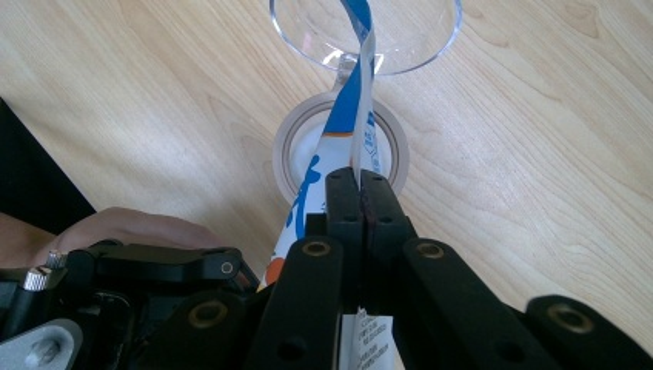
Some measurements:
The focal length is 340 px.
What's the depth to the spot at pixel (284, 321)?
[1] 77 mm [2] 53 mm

2

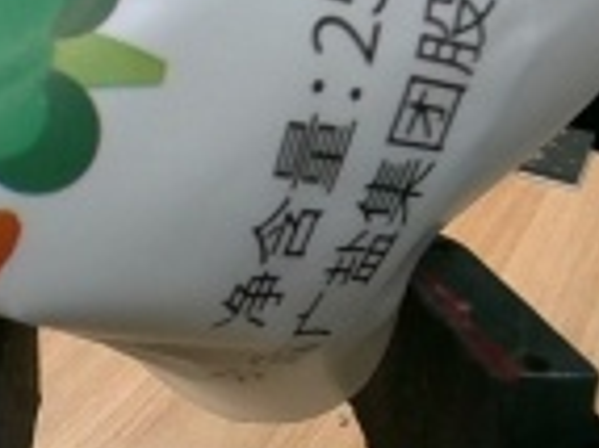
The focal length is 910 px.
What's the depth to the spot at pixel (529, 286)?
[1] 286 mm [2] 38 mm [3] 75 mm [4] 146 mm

1

